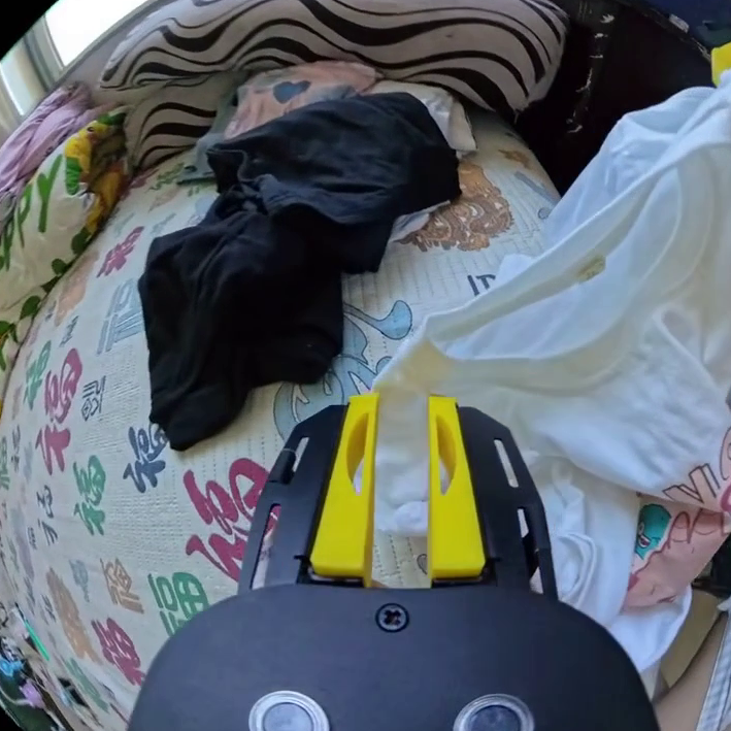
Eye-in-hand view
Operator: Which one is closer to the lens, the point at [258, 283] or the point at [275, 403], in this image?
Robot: The point at [258, 283] is closer.
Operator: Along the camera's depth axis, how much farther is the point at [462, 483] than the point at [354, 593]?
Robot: Depth difference is 2.9 cm.
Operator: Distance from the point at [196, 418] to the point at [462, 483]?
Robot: Roughly 27.3 cm in a straight line.
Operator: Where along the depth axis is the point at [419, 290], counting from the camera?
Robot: Depth: 29.5 cm.
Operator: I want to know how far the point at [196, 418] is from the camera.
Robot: Somewhere near 26.3 cm.
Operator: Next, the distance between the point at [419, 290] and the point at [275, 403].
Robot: It comes to 18.4 cm.
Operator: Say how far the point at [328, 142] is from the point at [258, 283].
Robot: 22.2 cm
